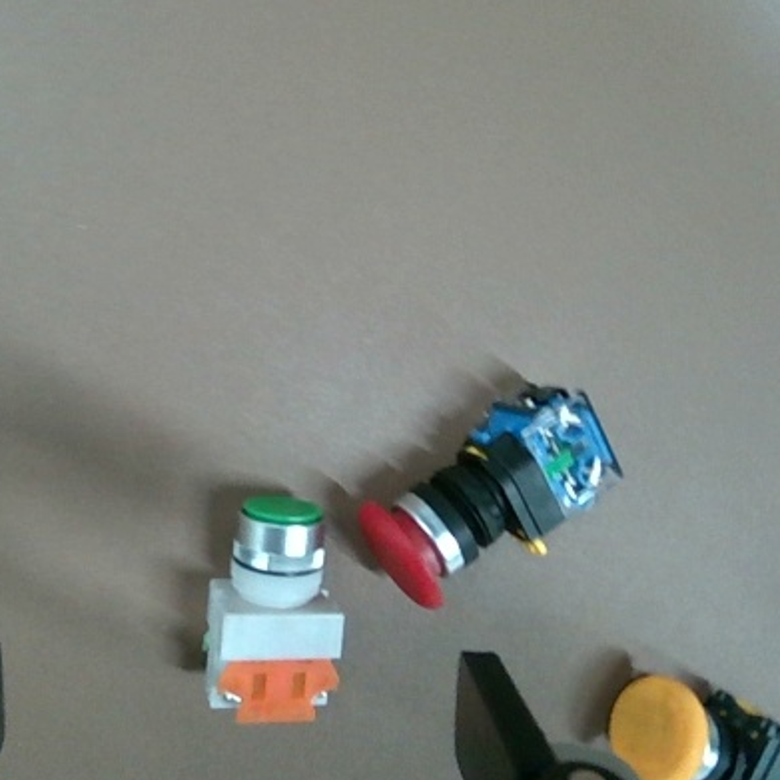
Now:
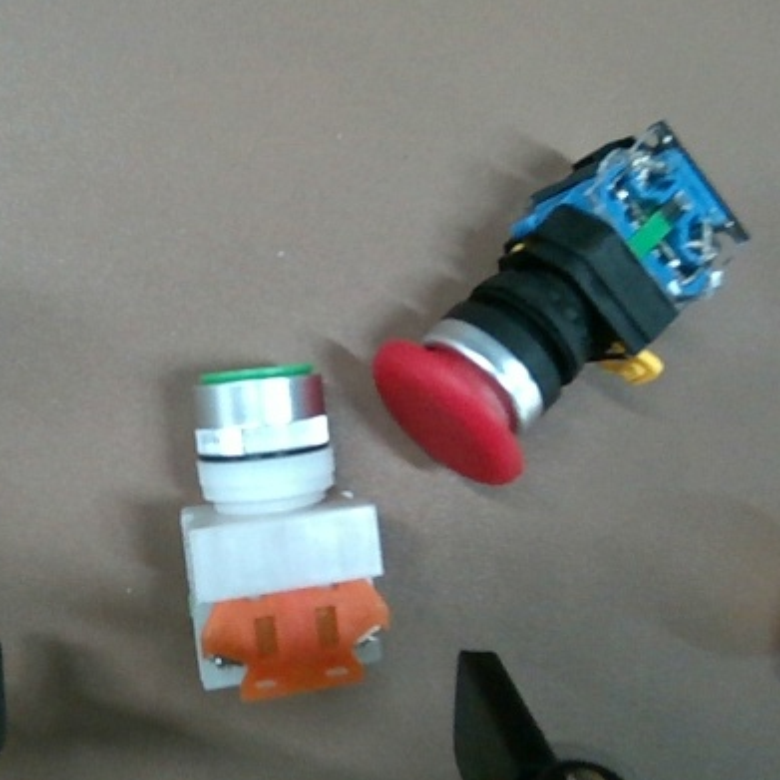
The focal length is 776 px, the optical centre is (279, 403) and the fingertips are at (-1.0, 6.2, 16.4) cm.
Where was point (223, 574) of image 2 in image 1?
[240, 644]
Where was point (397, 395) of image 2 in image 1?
[371, 538]
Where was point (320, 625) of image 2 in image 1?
[294, 683]
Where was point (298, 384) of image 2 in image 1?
[311, 531]
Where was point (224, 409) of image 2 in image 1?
[259, 539]
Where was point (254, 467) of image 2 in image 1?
[272, 580]
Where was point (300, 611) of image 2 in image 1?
[283, 673]
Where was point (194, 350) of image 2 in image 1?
[234, 474]
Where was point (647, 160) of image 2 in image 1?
[569, 416]
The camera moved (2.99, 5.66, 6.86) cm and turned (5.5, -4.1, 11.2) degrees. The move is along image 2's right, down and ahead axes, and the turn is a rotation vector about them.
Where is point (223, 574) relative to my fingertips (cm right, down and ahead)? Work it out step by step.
Match in image 1: (240, 644)
Lens distortion: small
Without the rotation = (240, 644) rotated by (-5.5, 4.1, -11.2) degrees = (352, 726)
Parallax in y = 726 − 574 = 152 px
Pixels from centre = 726 − 403 = 323 px
Depth = (focal length × move down − pixels from centre × move ahead) / parallax = (776 × 5.66 − 323 × 6.86) / 152 = (4392.16 − 2215.78) / 152 = 2176.38 / 152 = 14.3 cm
Right of the camera = (x − centre x) × depth / focal length = (223 − 279) × 14.3 / 776 = -1.0 cm
Down from the camera = (y − centre y) × depth / focal length = (574 − 403) × 14.3 / 776 = 3.2 cm
From the fingertips = (right, down, depth) − fingertips = (-1.0, 3.2, 14.3) − (-1.0, 6.2, 16.4) = (0.0, -3.0, -2.1) cm
Between the fingers? no
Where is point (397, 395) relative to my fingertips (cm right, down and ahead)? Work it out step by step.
Match in image 1: (371, 538)
Lens distortion: small
Without the rotation = (371, 538) rotated by (-5.5, 4.1, -11.2) degrees = (463, 591)
Parallax in y = 591 − 395 = 196 px
Pixels from centre = 591 − 403 = 188 px
Depth = (focal length × move down − pixels from centre × move ahead) / parallax = (776 × 5.66 − 188 × 6.86) / 196 = (4392.16 − 1289.68) / 196 = 3102.48 / 196 = 15.8 cm
Right of the camera = (x − centre x) × depth / focal length = (397 − 279) × 15.8 / 776 = 2.4 cm
Down from the camera = (y − centre y) × depth / focal length = (395 − 403) × 15.8 / 776 = -0.2 cm
From the fingertips = (right, down, depth) − fingertips = (2.4, -0.2, 15.8) − (-1.0, 6.2, 16.4) = (3.4, -6.4, -0.6) cm
Between the fingers? no
